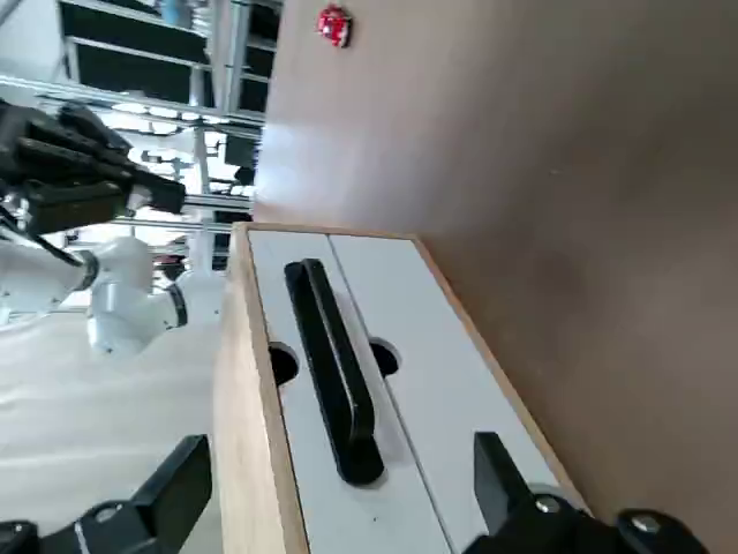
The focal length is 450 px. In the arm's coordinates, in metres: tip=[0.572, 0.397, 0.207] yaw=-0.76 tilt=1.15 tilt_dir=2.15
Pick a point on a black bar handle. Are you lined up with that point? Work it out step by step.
Black bar handle: at (347, 409)
Spot straight below the gripper: (700, 392)
Offset right in the image ≈ -0.128 m
Offset up in the image ≈ -0.016 m
Image right, in the arm's axes = (cos(yaw), sin(yaw)) = (cos(-0.76), sin(-0.76)) = (0.725, -0.689)
Image up, in the arm's axes = (-sin(yaw), cos(yaw)) = (0.689, 0.725)
Move = offset right × image right + offset up × image up = -0.128 × (0.725, -0.689) + (-0.016) × (0.689, 0.725) = (-0.104, 0.077) m
New position = tip + move = (0.572, 0.397) + (-0.104, 0.077) = (0.468, 0.474) m
Distance to move = √((-0.104)² + 0.077²) = 0.129 m
Lined up (within 0.02 m)? 0.129 ≥ 0.02, so no
